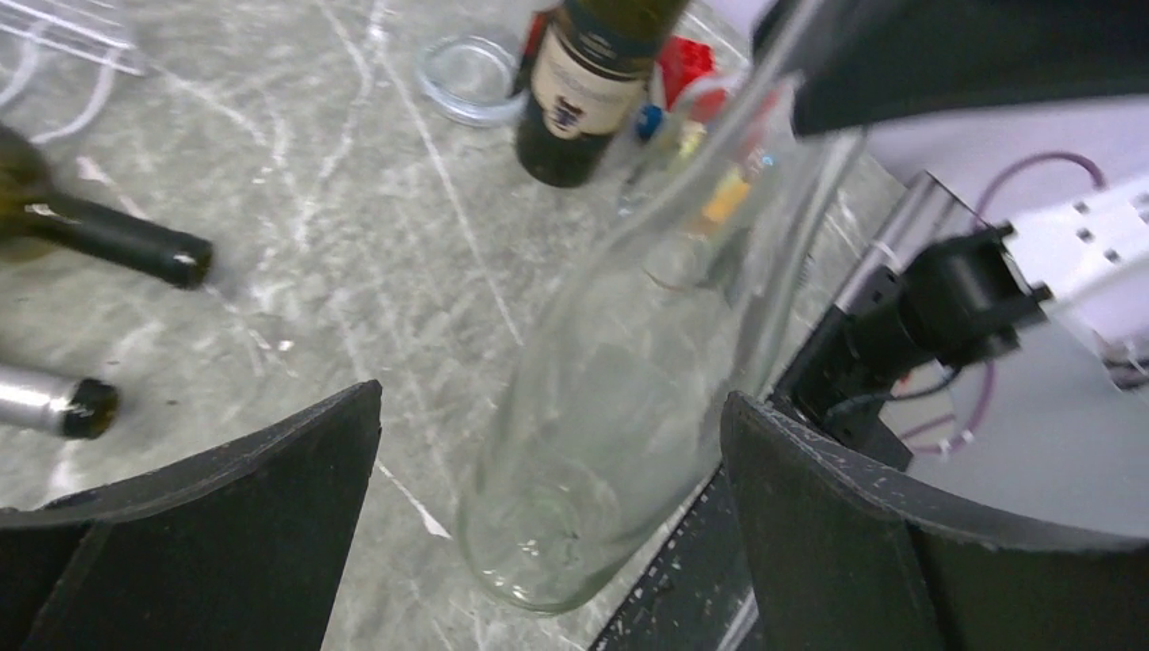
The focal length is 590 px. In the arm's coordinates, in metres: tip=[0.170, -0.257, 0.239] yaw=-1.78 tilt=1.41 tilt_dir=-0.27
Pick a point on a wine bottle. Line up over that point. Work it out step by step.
Wine bottle: pixel (604, 40)
Where the gripper would land: (425, 538)
Gap right in the picture: about 0.049 m
Gap up in the picture: about 0.267 m
Picture right, in the arm's axes = (cos(yaw), sin(yaw)) = (cos(-1.78), sin(-1.78)) = (-0.208, -0.978)
Picture up, in the arm's axes = (-sin(yaw), cos(yaw)) = (0.978, -0.208)
Move = gap right * picture right + gap up * picture up = 0.049 * (-0.208, -0.978) + 0.267 * (0.978, -0.208) = (0.251, -0.103) m
New position = tip + move = (0.170, -0.257) + (0.251, -0.103) = (0.421, -0.360) m
Length of the move = sqrt(0.251^2 + (-0.103)^2) = 0.271 m
Lined up to begin with (within 0.02 m)? 0.271 >= 0.02, so no
